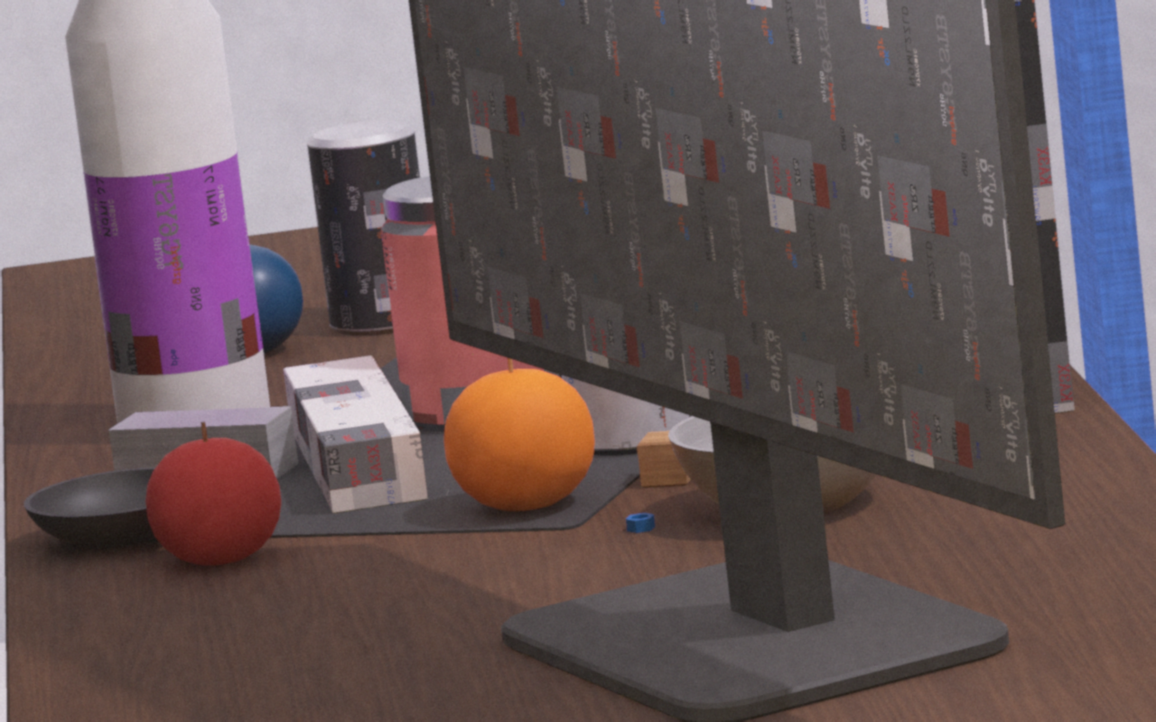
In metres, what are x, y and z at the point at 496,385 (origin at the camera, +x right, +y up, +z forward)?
(-0.042, -0.013, 2.793)

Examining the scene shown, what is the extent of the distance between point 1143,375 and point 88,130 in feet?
5.210

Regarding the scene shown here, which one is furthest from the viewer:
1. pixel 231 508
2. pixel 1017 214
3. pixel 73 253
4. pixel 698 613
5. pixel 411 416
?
pixel 73 253

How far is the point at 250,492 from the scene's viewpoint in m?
2.756

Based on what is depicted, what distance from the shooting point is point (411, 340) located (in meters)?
3.005

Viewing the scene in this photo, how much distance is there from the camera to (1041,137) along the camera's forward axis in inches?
112.87

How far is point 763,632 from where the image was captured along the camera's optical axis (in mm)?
2502

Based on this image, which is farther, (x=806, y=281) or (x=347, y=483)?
(x=347, y=483)

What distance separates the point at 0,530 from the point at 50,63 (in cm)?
56.8

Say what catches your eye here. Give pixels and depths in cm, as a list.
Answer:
- can [358,216]: 327.7 cm
- cube [659,462]: 283.5 cm

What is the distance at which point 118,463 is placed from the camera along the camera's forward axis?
2.969m

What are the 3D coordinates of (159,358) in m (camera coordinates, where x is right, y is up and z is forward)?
(-0.236, 0.001, 3.060)

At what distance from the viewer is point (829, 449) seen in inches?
94.69

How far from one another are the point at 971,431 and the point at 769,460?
0.686ft

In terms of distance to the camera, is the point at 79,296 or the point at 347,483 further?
the point at 79,296

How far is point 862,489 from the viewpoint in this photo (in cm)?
274.2

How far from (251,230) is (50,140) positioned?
0.261 meters

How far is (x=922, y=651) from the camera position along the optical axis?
8.008 ft
